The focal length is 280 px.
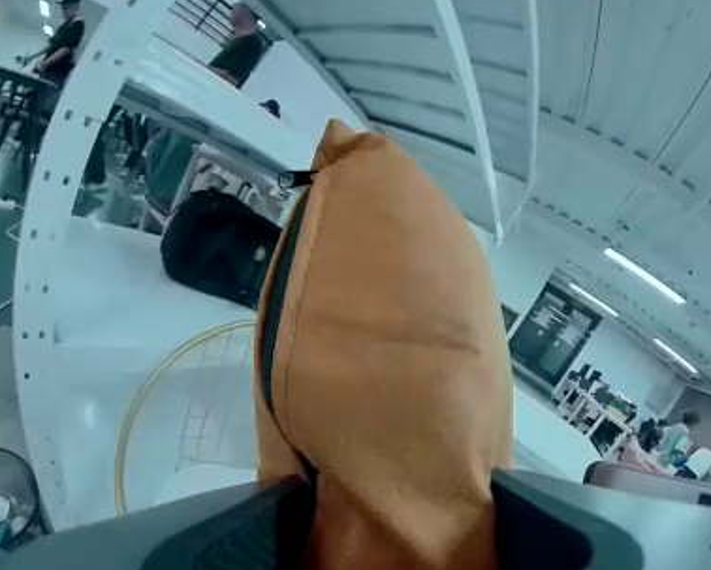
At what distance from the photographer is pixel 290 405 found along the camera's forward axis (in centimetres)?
7.8

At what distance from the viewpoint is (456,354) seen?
0.267 feet

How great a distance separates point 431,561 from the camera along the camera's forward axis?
54 mm

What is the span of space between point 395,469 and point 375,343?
37 millimetres

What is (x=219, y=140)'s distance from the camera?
0.844 metres

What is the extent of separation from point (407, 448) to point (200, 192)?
29.12 inches

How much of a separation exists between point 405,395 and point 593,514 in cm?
5.7

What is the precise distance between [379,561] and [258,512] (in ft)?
0.125

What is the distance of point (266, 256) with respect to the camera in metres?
0.686

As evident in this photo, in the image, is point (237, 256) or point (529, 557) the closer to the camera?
point (529, 557)

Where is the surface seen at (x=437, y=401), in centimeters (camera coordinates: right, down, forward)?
(2.3, 3.3, 7.4)

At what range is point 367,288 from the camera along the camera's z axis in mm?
88

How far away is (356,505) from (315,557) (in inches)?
1.06

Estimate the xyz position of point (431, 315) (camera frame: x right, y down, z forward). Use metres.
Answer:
(0.023, 0.009, 0.084)

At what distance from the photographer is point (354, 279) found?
9.0cm

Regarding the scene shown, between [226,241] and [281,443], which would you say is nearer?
[281,443]

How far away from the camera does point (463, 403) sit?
72 mm

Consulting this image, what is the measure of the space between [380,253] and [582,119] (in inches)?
128.78

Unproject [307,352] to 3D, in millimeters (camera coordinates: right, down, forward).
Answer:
(-15, 20, 84)

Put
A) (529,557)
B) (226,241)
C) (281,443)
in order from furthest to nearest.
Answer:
(226,241)
(281,443)
(529,557)

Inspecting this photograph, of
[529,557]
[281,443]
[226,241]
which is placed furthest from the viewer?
[226,241]

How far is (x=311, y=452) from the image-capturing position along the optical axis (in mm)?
73

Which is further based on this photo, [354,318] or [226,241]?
[226,241]
